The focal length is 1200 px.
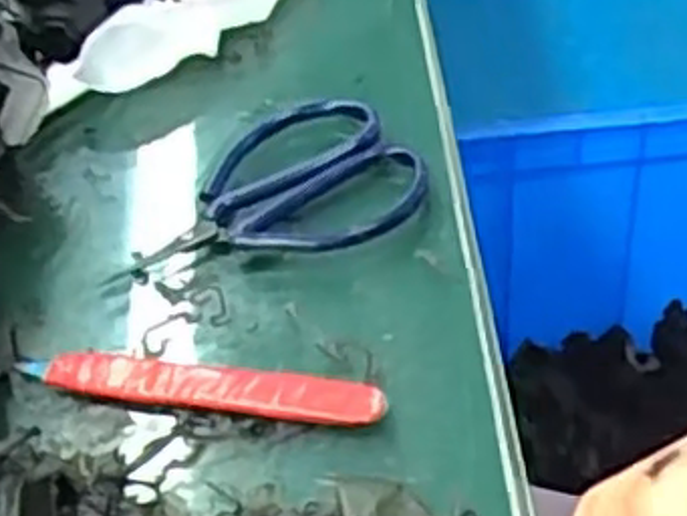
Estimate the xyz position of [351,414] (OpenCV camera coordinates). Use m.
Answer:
(0.002, 0.047, 0.355)

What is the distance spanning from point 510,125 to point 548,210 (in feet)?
0.356

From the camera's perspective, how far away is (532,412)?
121.1 centimetres

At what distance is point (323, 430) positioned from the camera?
35.8 centimetres

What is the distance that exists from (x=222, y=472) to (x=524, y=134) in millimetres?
804

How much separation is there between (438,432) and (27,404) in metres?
0.130

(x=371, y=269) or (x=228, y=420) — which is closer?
(x=228, y=420)

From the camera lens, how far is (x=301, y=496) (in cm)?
33.7

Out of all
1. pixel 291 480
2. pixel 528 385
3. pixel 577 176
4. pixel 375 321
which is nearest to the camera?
pixel 291 480

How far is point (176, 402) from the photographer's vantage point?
14.41 inches

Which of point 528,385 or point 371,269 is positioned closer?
point 371,269

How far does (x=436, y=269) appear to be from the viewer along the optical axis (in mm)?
398

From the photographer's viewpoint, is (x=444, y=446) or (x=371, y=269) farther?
(x=371, y=269)

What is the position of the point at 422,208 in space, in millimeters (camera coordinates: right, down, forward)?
(27, -17, 416)

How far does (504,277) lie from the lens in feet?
4.059

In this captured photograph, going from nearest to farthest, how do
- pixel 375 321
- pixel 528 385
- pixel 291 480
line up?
pixel 291 480 → pixel 375 321 → pixel 528 385

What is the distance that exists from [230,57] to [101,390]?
7.12 inches

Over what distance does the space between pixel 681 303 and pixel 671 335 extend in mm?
42

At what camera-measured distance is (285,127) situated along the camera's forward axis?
0.453 meters

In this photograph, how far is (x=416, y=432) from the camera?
352 millimetres

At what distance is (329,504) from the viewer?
319mm

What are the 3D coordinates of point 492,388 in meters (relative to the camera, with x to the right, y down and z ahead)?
(0.045, 0.040, 0.362)

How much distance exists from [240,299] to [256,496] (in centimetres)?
8.3
